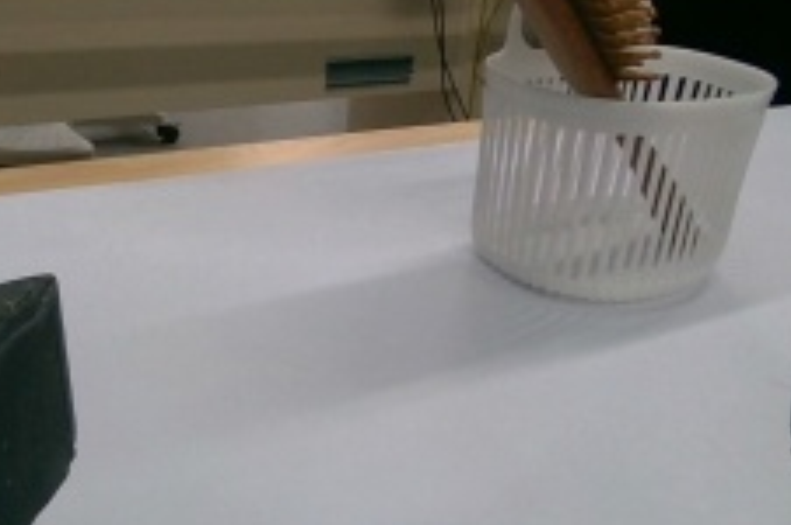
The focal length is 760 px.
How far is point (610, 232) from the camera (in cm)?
31.9
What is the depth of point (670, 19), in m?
1.452
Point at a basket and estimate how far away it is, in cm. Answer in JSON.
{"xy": [610, 176], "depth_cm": 30.6}
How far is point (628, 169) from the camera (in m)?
0.304
